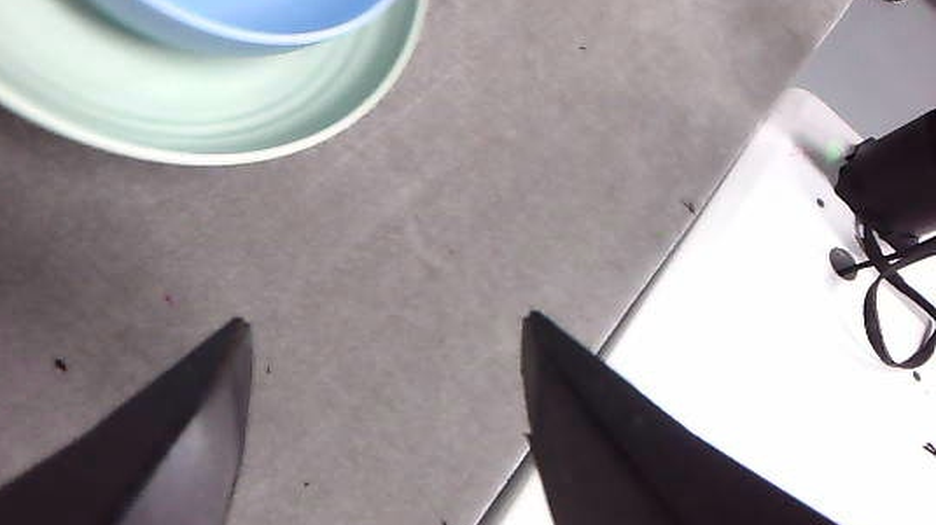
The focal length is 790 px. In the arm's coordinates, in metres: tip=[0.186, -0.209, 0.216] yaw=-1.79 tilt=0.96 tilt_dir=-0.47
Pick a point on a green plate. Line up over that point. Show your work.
Green plate: pixel (168, 102)
Where the gripper would land: (210, 513)
Offset right in the image: about -0.037 m
Offset up in the image: about 0.145 m
Image right, in the arm's axes = (cos(yaw), sin(yaw)) = (cos(-1.79), sin(-1.79)) = (-0.217, -0.976)
Image up, in the arm's axes = (-sin(yaw), cos(yaw)) = (0.976, -0.217)
Move = offset right * image right + offset up * image up = -0.037 * (-0.217, -0.976) + 0.145 * (0.976, -0.217) = (0.150, 0.005) m
Goal = tip + move = (0.186, -0.209) + (0.150, 0.005) = (0.336, -0.204) m
Length of the move = sqrt(0.150^2 + 0.005^2) = 0.150 m
Lined up already (within 0.02 m)? 0.150 >= 0.02, so no
